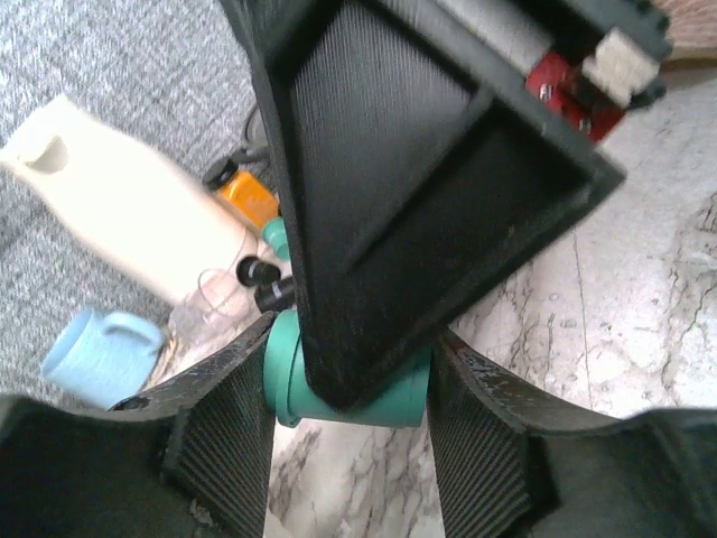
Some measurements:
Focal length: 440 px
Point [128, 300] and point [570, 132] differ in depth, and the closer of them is point [570, 132].
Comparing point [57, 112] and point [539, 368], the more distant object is point [57, 112].
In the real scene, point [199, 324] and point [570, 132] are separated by 469 millimeters, point to point.
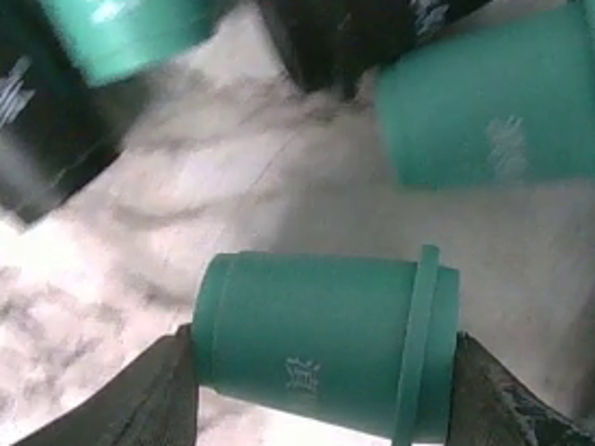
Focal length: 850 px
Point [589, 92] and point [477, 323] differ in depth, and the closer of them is point [589, 92].
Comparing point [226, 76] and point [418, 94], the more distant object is point [226, 76].
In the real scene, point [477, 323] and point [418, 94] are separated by 54 millimeters, point to point.
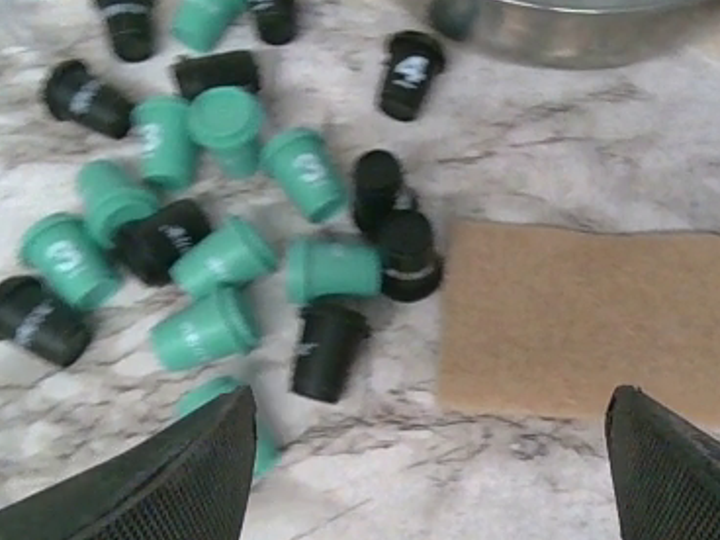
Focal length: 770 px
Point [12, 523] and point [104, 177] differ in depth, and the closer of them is point [12, 523].
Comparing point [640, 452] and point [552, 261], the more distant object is point [552, 261].
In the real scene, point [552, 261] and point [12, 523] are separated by 325 millimeters, point to point.
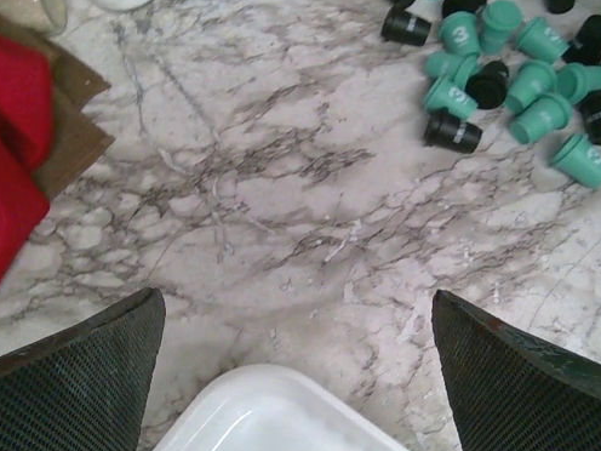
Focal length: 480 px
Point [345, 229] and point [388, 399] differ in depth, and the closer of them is point [388, 399].
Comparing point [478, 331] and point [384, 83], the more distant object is point [384, 83].
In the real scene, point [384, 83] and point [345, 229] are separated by 164 millimeters, point to point.
